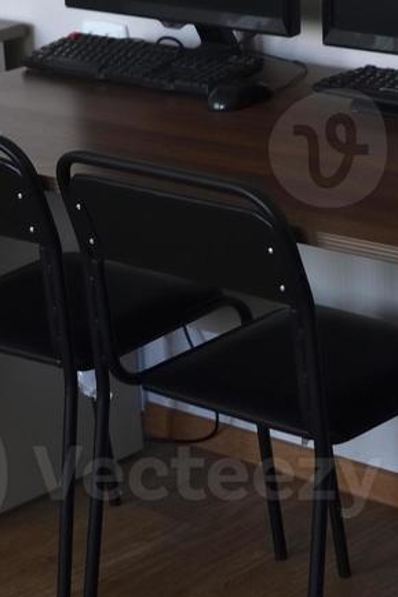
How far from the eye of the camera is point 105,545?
312cm

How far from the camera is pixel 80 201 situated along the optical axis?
2.41m

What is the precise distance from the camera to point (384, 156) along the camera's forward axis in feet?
8.45

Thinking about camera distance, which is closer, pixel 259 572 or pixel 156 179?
pixel 156 179

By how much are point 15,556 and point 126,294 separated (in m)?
0.56

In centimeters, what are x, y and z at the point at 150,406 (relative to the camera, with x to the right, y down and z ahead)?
(-9, 21, 354)

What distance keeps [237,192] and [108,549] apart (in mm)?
1069

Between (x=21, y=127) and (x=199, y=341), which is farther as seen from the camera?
(x=199, y=341)

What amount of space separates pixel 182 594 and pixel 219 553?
0.15m

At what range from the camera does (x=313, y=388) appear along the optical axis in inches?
91.2

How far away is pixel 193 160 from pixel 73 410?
411 mm

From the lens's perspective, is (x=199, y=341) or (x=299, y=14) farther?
(x=199, y=341)

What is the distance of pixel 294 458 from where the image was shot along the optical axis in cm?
334

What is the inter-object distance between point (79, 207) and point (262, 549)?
2.94 feet

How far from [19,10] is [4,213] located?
105 cm

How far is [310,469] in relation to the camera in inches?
130

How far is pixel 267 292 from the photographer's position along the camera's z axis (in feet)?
7.58

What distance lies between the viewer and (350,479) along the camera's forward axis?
327 centimetres

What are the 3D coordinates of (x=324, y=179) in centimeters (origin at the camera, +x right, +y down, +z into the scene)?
(17, -16, 247)

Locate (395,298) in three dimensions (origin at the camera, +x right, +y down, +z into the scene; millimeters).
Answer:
(339, 0, 3083)

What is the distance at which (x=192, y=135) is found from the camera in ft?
8.93
